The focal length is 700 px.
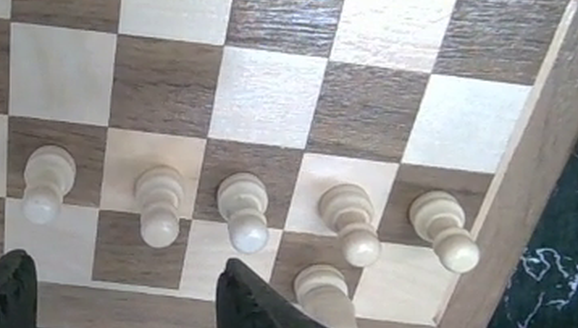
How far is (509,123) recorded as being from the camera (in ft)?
0.754

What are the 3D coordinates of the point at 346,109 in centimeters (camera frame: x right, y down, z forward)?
(1.6, -1.6, 21.8)

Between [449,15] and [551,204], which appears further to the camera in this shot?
[551,204]

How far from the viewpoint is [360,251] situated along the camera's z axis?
8.28 inches

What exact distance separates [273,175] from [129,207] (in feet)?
0.155

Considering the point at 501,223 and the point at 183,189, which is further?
the point at 501,223

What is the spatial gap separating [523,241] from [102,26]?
15.6cm

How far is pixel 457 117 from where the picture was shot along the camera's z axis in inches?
8.88

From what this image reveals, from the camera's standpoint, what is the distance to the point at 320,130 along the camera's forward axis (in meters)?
0.220

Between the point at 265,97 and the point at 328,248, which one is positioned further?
the point at 328,248

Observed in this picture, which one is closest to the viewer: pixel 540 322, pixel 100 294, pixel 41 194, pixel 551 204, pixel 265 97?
pixel 41 194

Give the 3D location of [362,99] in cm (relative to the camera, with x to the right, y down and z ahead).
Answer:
(2.0, -1.9, 21.8)

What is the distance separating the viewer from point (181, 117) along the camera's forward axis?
0.690ft

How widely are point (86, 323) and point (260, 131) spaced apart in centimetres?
9.6

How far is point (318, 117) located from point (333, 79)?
12 millimetres

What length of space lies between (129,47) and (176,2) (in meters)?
0.019

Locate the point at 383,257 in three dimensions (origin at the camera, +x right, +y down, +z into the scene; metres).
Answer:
(0.030, 0.032, 0.248)

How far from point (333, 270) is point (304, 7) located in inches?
3.57

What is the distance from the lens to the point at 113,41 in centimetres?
19.6

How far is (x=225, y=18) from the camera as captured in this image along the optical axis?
198 millimetres

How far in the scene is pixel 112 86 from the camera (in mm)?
202

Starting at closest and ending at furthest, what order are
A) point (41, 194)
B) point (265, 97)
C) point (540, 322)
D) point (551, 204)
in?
point (41, 194) < point (265, 97) < point (551, 204) < point (540, 322)

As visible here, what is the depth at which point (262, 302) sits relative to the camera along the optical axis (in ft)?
0.363
